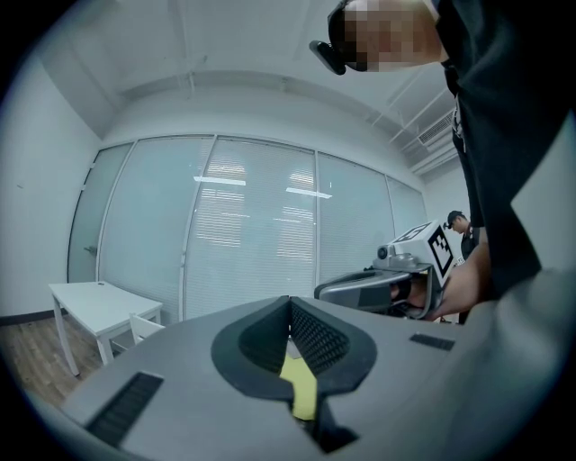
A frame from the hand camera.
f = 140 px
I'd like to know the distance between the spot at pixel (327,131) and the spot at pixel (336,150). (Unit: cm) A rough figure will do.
roughly 36 centimeters
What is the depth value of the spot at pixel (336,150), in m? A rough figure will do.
roughly 1.60 meters
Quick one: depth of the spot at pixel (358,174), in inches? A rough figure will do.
roughly 63 inches
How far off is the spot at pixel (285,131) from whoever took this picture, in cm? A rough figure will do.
roughly 148 centimeters
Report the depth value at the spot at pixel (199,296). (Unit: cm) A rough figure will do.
roughly 95 centimeters
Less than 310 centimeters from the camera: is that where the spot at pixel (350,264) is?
yes
